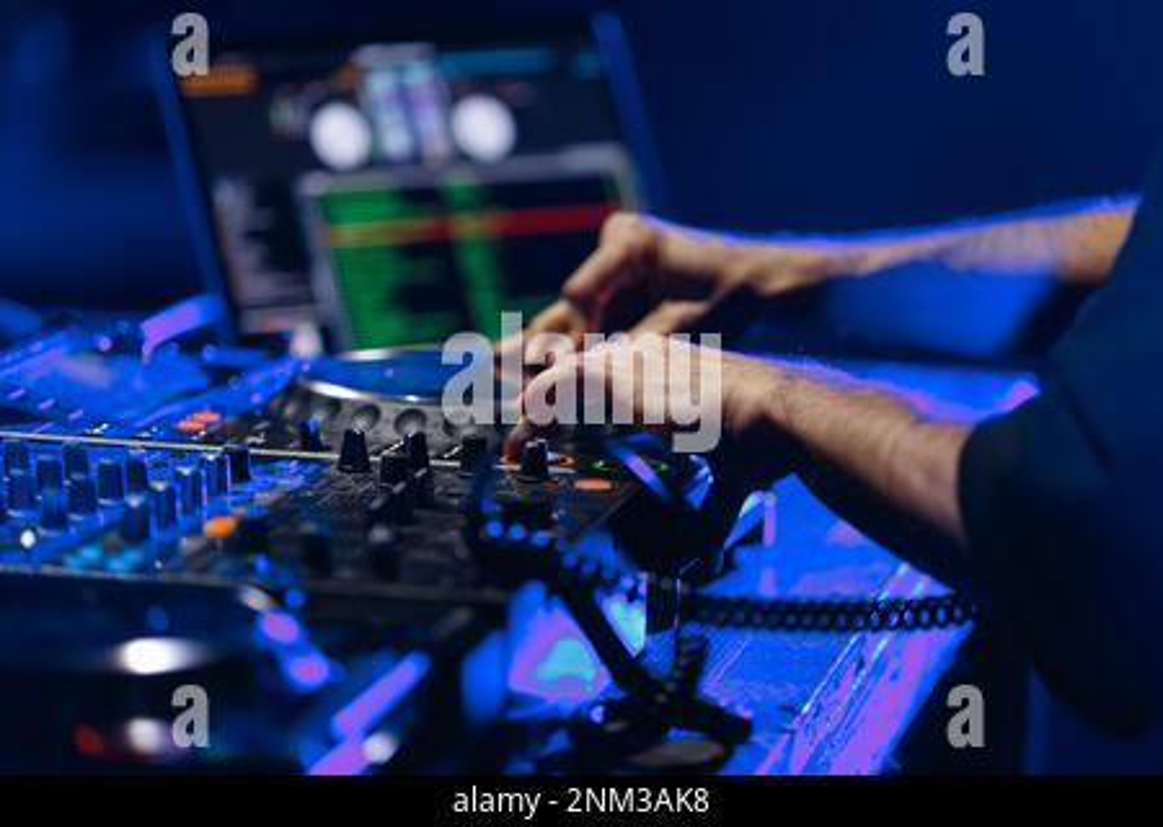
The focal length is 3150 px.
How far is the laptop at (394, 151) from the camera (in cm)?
208.3
